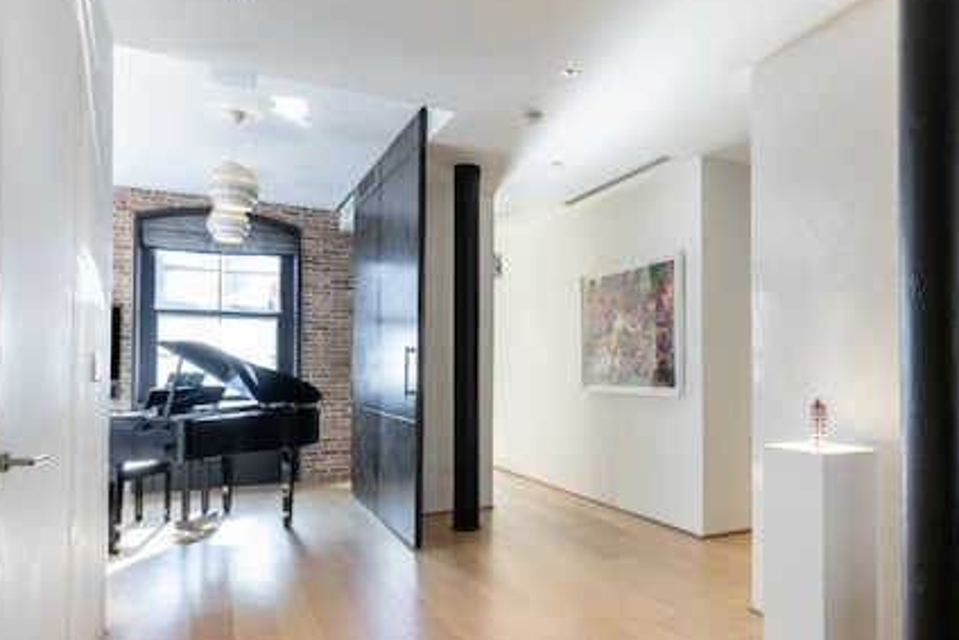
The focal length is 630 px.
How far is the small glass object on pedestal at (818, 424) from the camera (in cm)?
277.4
